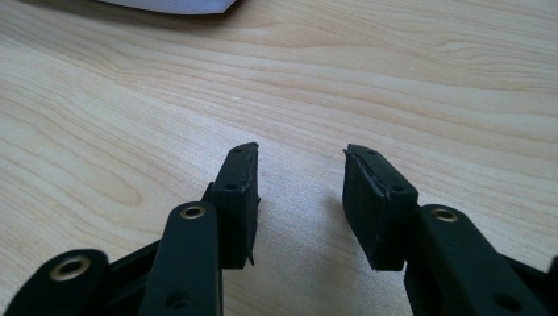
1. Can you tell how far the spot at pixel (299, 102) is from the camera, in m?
0.140 m
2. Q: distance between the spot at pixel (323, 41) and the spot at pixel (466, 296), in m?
0.148 m
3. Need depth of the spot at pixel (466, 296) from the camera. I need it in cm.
4.8 cm
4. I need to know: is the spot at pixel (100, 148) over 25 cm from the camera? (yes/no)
no
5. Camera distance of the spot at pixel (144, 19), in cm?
17.3 cm
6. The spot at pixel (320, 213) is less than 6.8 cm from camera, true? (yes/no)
no
